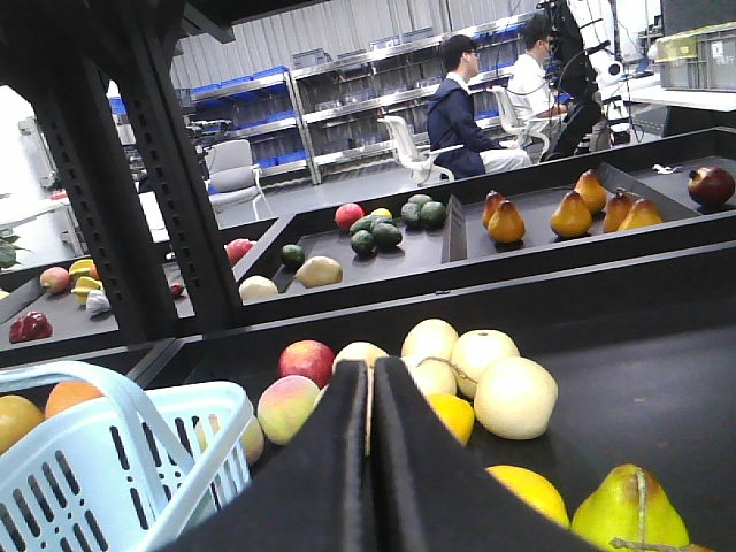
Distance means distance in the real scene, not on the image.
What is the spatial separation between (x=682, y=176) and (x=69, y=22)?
129.8cm

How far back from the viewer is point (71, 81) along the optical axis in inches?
32.54

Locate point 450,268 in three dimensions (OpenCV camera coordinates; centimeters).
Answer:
(13.4, 1.4, 90.4)

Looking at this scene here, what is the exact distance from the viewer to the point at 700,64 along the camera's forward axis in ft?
7.242

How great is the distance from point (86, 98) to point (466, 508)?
0.925m

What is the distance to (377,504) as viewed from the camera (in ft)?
0.342

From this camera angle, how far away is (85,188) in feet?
2.769

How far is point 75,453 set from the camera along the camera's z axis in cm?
51.4

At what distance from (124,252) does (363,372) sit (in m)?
0.869

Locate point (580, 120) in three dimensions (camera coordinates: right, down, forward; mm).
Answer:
(888, -578, 2368)

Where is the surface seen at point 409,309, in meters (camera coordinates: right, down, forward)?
(0.063, 0.072, 0.813)

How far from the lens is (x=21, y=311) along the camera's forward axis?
1.574 metres

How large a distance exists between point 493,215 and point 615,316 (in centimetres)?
42.8

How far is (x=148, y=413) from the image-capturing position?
1.168ft

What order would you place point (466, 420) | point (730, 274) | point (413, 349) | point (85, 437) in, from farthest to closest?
point (730, 274)
point (413, 349)
point (466, 420)
point (85, 437)

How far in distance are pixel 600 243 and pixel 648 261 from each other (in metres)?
0.114

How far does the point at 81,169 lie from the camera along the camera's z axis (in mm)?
837

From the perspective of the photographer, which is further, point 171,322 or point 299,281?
point 299,281

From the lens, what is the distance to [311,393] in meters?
0.666

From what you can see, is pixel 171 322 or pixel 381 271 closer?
pixel 171 322

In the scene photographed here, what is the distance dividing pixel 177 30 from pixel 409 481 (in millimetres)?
967

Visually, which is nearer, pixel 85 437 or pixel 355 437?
pixel 355 437

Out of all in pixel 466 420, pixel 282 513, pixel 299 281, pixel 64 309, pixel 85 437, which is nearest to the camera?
pixel 282 513
